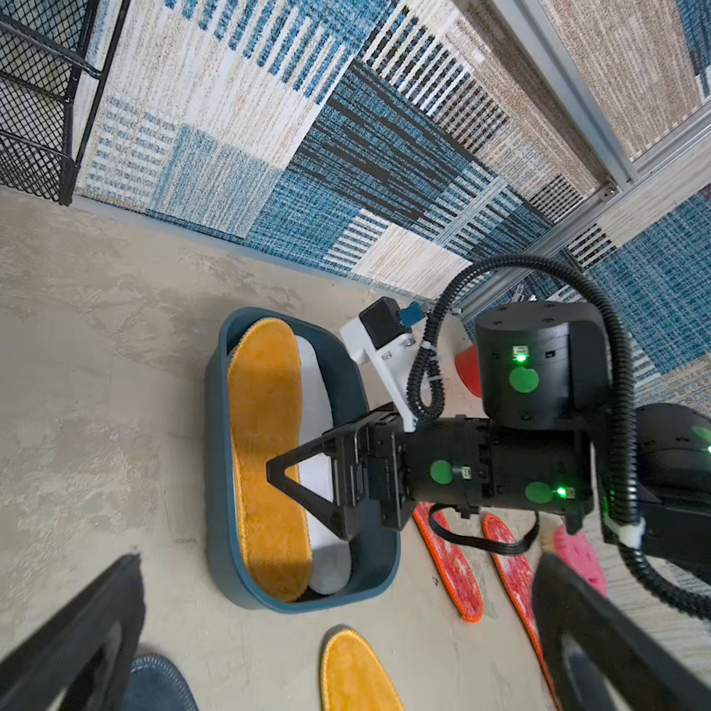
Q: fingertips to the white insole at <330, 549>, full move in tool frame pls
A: 0.010 meters to the left, 0.235 meters down and 0.185 meters forward
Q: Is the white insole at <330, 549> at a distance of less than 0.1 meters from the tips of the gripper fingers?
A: no
